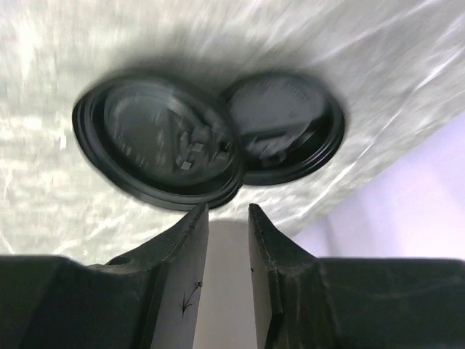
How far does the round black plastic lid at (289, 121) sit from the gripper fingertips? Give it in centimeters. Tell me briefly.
Estimated at 7.1 centimeters.
